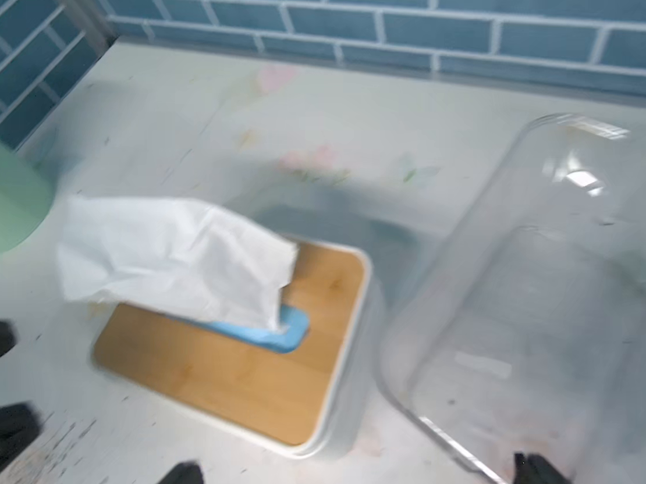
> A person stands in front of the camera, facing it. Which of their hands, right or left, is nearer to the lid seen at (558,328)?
left
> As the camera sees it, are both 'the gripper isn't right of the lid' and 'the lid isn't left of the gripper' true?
yes
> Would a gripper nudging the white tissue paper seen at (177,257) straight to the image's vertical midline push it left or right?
right
